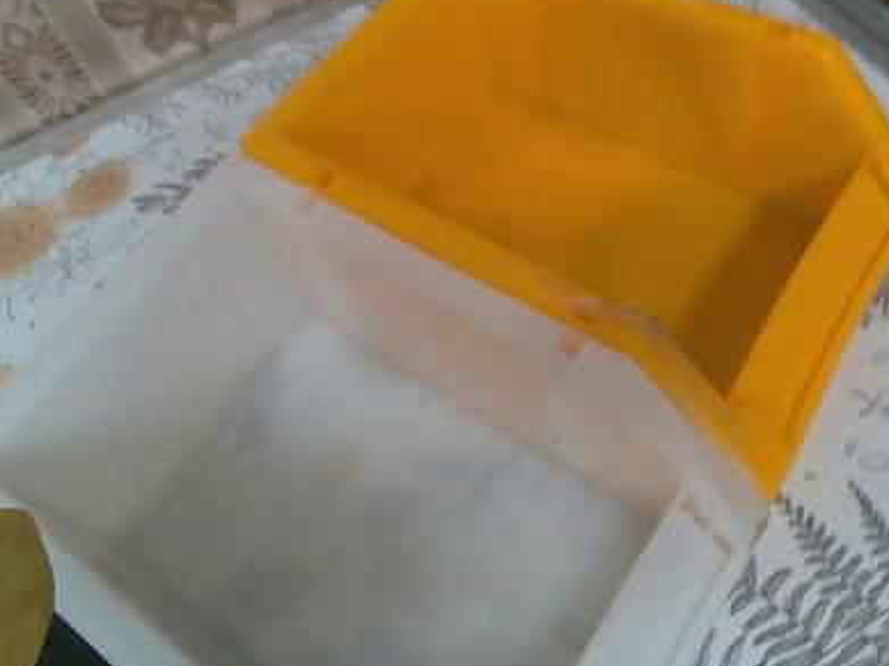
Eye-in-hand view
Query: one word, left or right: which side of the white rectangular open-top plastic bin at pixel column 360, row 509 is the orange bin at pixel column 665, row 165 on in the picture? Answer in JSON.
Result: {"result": "right"}
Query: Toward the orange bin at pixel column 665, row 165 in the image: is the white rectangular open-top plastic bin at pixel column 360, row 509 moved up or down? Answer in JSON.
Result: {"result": "up"}
